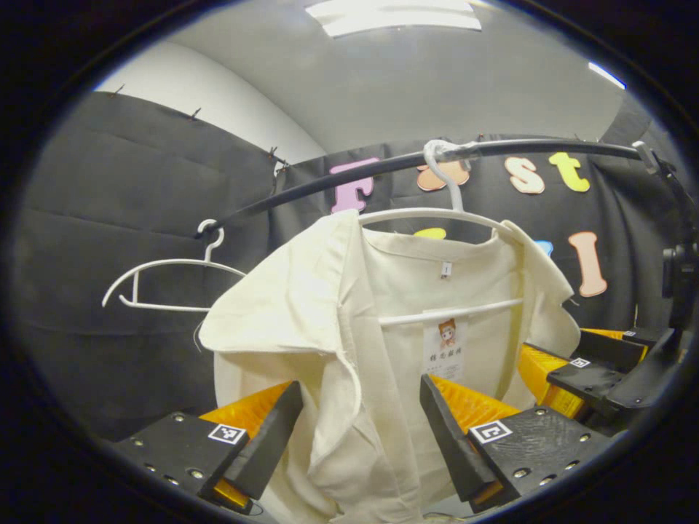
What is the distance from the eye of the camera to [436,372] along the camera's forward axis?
0.20m

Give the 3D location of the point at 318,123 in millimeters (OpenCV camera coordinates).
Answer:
(-327, -1604, 1967)

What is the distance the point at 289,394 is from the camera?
0.391ft

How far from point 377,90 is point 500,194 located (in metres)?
1.68

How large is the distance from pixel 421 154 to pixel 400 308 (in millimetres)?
185

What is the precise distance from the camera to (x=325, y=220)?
0.565 feet

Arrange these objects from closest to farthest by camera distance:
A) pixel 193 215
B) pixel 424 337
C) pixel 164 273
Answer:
pixel 424 337
pixel 164 273
pixel 193 215

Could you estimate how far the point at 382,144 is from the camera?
1.09m

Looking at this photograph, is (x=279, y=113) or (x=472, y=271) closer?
(x=472, y=271)

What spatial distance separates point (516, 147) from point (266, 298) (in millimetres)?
291

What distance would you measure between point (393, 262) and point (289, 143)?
196.6 centimetres

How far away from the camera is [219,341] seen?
11.3cm

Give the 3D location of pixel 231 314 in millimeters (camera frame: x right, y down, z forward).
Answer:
(-72, 36, 127)

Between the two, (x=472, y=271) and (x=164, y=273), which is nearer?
(x=472, y=271)

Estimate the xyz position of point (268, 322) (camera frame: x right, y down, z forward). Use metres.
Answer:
(-0.043, 0.037, 0.115)

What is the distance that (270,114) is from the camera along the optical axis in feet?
4.90

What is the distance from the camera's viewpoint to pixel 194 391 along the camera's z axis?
2.011ft

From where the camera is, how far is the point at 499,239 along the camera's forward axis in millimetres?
197

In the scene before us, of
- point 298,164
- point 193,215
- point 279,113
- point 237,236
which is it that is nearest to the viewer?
point 193,215

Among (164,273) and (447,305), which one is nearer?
(447,305)

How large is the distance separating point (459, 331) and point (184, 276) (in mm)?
888

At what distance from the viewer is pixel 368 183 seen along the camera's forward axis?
1.05 meters

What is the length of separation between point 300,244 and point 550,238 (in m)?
0.88
